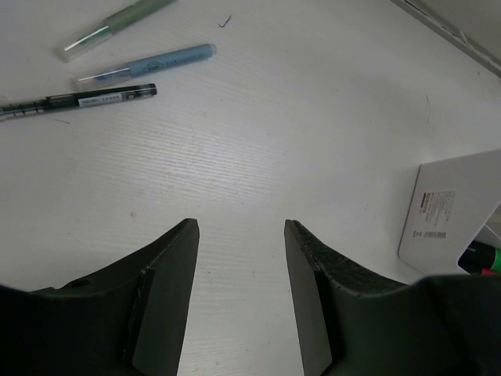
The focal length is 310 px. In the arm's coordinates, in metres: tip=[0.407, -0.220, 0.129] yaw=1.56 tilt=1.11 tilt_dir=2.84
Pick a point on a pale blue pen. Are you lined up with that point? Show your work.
Pale blue pen: pixel (153, 63)
Spot straight below the gripper: (174, 229)
Error right in the image ~ -0.025 m
Error up in the image ~ 0.132 m
Image right, in the arm's axes = (cos(yaw), sin(yaw)) = (cos(1.56), sin(1.56)) = (0.011, 1.000)
Image up, in the arm's axes = (-sin(yaw), cos(yaw)) = (-1.000, 0.011)
Move = error right * image right + error up * image up = -0.025 * (0.011, 1.000) + 0.132 * (-1.000, 0.011) = (-0.132, -0.024) m
Target = tip + move = (0.407, -0.220) + (-0.132, -0.024) = (0.275, -0.244) m
Distance to move = sqrt((-0.132)**2 + (-0.024)**2) = 0.134 m
Lined up (within 0.02 m)? 0.134 >= 0.02, so no
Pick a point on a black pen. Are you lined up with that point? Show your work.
Black pen: pixel (86, 100)
Spot straight below the gripper: (174, 229)
Error right in the image ~ -0.070 m
Error up in the image ~ 0.091 m
Image right, in the arm's axes = (cos(yaw), sin(yaw)) = (cos(1.56), sin(1.56)) = (0.011, 1.000)
Image up, in the arm's axes = (-sin(yaw), cos(yaw)) = (-1.000, 0.011)
Move = error right * image right + error up * image up = -0.070 * (0.011, 1.000) + 0.091 * (-1.000, 0.011) = (-0.092, -0.069) m
Target = tip + move = (0.407, -0.220) + (-0.092, -0.069) = (0.315, -0.289) m
Distance to move = sqrt((-0.092)**2 + (-0.069)**2) = 0.115 m
Lined up (within 0.02 m)? 0.115 >= 0.02, so no
